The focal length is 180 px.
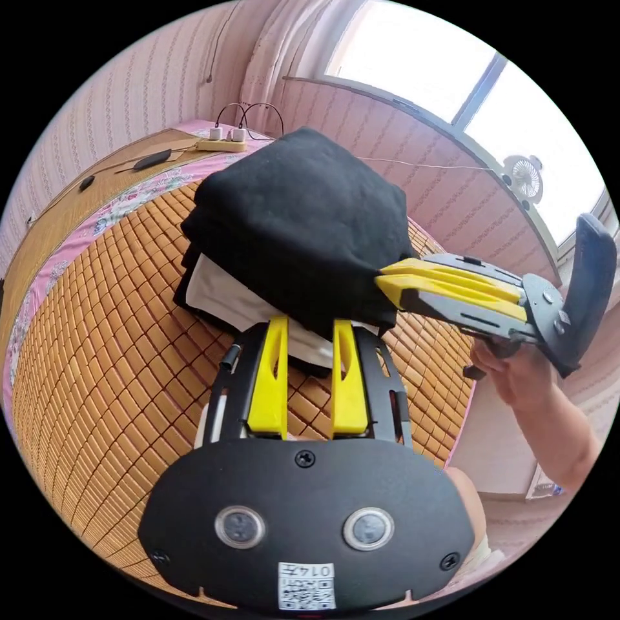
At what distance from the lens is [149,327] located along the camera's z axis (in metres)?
0.178

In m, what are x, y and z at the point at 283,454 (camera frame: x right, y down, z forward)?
(-0.009, 0.043, 0.046)

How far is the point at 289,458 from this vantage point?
0.148ft

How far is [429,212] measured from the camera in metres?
0.894

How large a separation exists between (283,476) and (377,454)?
1.17 inches

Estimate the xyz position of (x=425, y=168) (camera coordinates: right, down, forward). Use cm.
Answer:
(66.8, -86.5, 72.9)

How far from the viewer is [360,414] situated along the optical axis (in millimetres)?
65

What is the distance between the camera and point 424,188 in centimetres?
81.4

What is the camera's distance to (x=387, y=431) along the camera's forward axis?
5.8 centimetres

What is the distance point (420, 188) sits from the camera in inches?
32.58

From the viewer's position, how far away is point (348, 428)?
0.060 metres

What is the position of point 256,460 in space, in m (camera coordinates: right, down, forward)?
(-0.017, 0.044, 0.044)

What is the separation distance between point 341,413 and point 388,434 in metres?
0.020

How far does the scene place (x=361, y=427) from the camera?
0.060 metres
